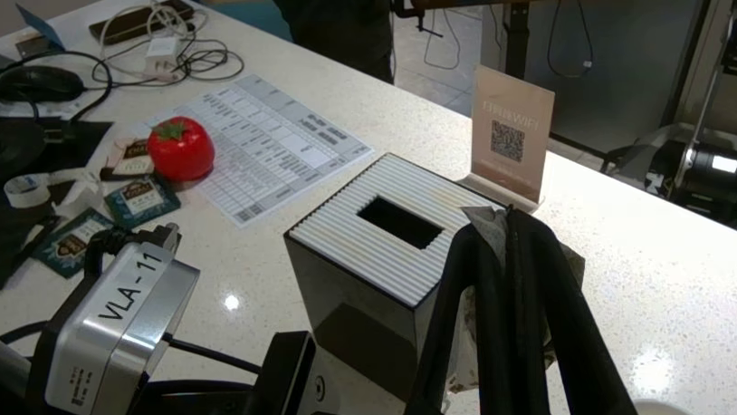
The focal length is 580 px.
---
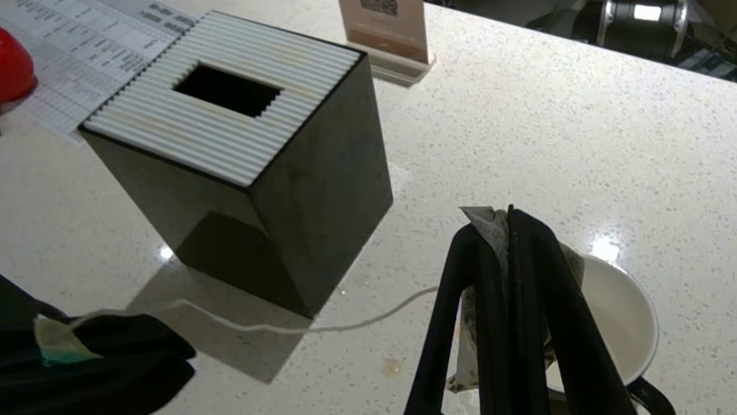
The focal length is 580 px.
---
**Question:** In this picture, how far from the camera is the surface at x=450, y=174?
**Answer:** about 537 millimetres

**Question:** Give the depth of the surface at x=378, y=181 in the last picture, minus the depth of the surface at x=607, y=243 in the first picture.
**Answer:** -166 millimetres

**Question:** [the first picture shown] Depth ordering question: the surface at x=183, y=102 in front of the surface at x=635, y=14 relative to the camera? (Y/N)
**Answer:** Y

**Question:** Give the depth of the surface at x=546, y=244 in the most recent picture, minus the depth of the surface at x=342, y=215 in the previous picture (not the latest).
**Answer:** -389 millimetres

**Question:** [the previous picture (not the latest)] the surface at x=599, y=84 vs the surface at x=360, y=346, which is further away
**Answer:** the surface at x=599, y=84

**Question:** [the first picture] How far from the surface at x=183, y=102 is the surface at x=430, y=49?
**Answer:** about 1513 millimetres

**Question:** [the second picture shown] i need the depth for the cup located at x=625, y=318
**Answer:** about 317 millimetres

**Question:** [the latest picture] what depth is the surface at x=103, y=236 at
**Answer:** about 556 millimetres

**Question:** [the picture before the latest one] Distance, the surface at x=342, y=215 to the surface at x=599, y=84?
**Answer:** about 1614 millimetres

